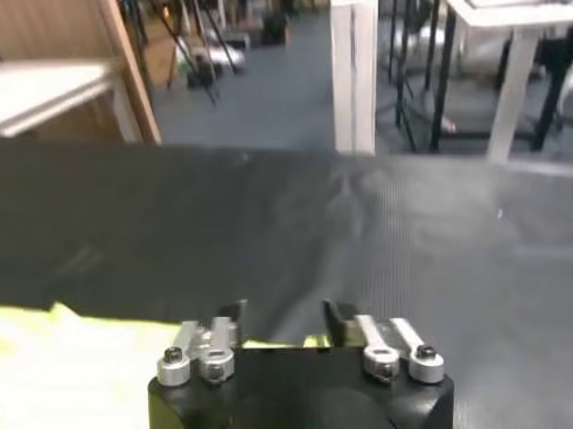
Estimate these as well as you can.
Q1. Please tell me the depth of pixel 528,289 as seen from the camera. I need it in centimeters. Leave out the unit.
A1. 34.4

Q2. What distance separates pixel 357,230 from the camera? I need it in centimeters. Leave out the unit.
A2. 43.7

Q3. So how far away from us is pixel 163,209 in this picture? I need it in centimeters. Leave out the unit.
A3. 49.8

